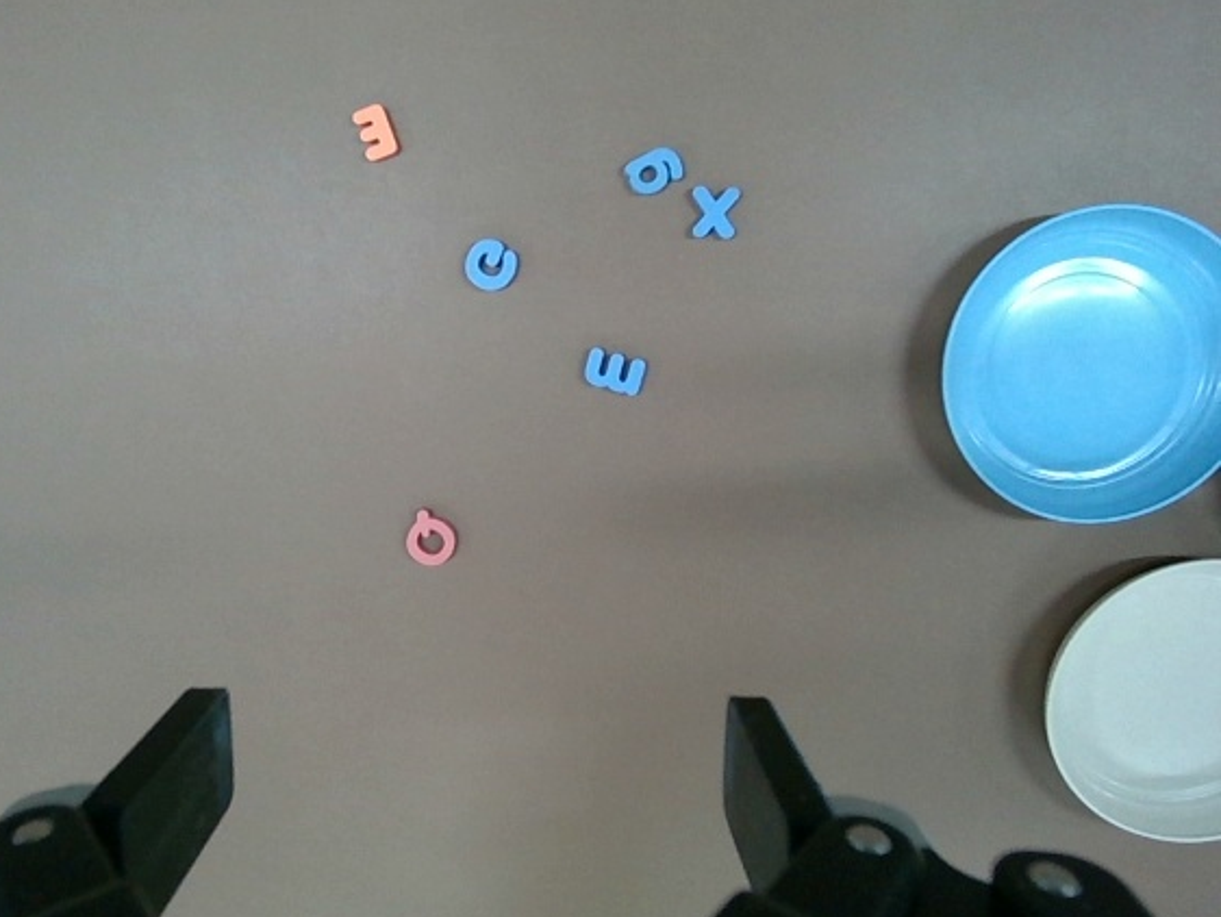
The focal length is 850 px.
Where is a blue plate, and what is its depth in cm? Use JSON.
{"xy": [1083, 344], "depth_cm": 53.5}
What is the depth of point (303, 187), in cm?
54.2
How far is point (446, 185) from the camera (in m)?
0.539
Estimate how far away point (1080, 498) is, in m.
0.541
